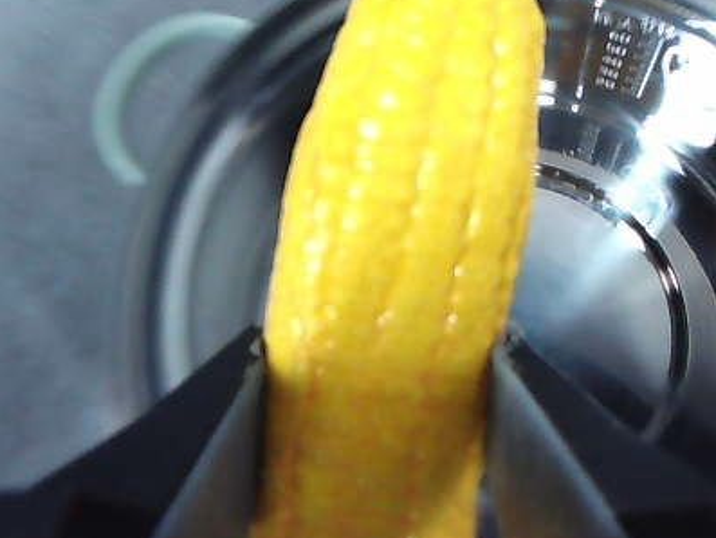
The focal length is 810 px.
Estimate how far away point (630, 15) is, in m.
0.270
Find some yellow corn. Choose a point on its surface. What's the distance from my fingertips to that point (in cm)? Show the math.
Where the fingertips would meet: pixel (385, 343), depth ≈ 13.4 cm
Yellow corn: pixel (410, 181), depth ≈ 10.8 cm
Forward = object depth - fingertip depth = 10.8 - 13.4 = -2.6 cm
Right of the fingertips ≈ 0.3 cm
Down from the fingertips ≈ -2.7 cm
Total distance = sqrt(forward^2 + right^2 + down^2) = sqrt((-2.6)^2 + 0.3^2 + (-2.7)^2) = 3.8 cm
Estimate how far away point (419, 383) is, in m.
0.111
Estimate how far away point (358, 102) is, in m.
0.110
